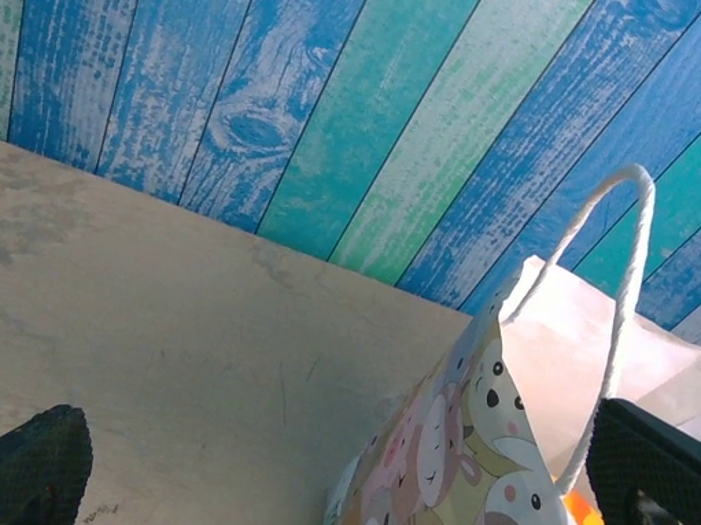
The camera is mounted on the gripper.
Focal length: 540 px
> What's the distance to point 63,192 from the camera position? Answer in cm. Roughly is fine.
53
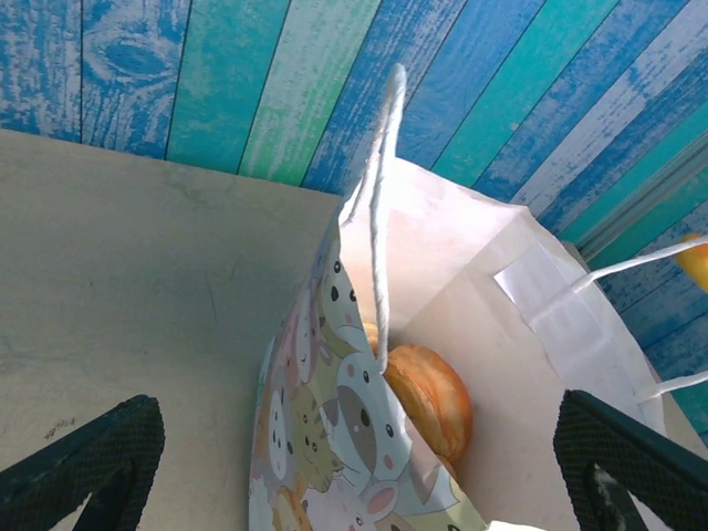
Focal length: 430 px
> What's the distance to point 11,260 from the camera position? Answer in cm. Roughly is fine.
39
